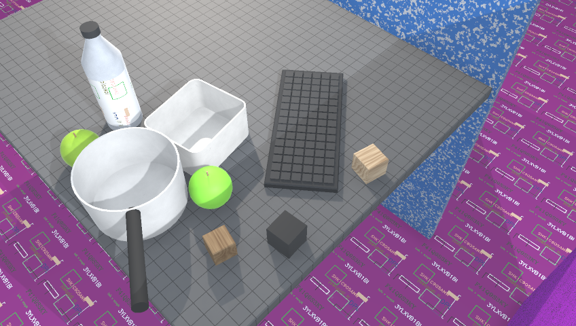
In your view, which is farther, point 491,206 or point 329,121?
point 491,206

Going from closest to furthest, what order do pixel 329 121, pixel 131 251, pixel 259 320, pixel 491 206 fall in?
pixel 131 251 → pixel 259 320 → pixel 329 121 → pixel 491 206

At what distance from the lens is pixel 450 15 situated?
3.243ft

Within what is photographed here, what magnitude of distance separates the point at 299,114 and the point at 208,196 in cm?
26.6

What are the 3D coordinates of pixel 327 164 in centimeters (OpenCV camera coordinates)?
(7.0, 0.2, 87.4)

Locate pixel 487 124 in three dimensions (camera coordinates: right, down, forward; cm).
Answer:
(74.0, -14.2, 180.6)

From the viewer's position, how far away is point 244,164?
897mm

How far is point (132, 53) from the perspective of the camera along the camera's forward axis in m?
1.093

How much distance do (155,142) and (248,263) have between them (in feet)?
0.875

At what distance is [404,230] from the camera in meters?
1.533

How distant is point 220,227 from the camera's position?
769 millimetres

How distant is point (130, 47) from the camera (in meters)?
1.105

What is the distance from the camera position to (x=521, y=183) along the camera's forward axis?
64.66 inches

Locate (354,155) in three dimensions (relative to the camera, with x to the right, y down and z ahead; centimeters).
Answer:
(11.7, -1.3, 85.8)

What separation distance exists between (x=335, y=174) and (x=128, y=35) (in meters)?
0.616

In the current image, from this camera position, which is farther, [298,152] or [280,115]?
[280,115]

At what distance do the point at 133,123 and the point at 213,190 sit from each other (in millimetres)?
267

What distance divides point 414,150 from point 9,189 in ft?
4.549

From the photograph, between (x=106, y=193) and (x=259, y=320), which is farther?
(x=106, y=193)

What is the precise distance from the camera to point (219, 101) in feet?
3.075

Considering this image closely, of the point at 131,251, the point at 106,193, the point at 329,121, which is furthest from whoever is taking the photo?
the point at 329,121

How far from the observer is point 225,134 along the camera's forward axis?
86.2cm

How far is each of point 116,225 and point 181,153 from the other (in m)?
0.164
